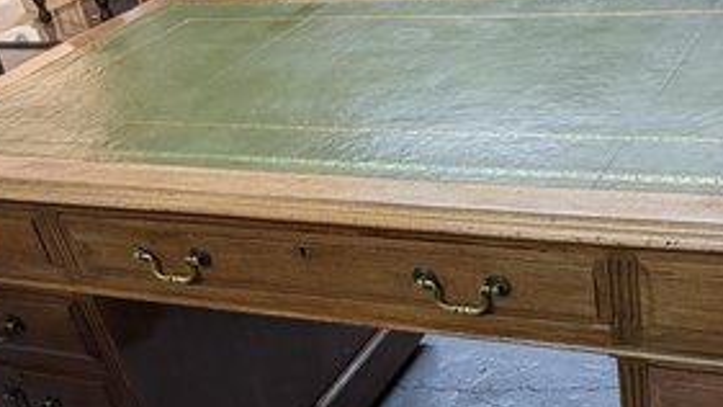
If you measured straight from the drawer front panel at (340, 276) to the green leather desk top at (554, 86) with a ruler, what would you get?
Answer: 1.3 feet
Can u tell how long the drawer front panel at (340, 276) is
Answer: 2.2 feet
